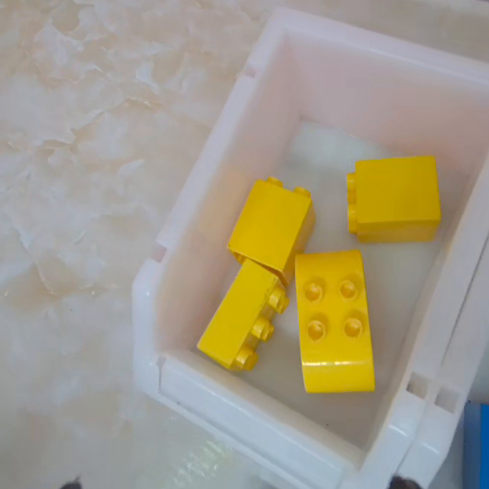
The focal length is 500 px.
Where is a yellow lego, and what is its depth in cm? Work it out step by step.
Location: (333, 318)
Edges: (299, 325), (368, 320)
Span in pixels = sqrt((368 - 299)**2 + (325 - 320)**2) = 69 px
Physical span ~ 3.1 cm
Distance from the camera = focal length * physical span / span in pixels = 500 * 3.1 / 69 = 22.5 cm
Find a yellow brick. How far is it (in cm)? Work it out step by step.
Location: (240, 325)
Edges: (220, 364), (271, 273)
Span in pixels = sqrt((271 - 220)**2 + (364 - 273)**2) = 104 px
Physical span ~ 4.8 cm
Distance from the camera = focal length * physical span / span in pixels = 500 * 4.8 / 104 = 23.1 cm
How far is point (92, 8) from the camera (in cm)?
37.1
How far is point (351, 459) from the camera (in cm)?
20.3
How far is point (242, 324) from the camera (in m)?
0.24
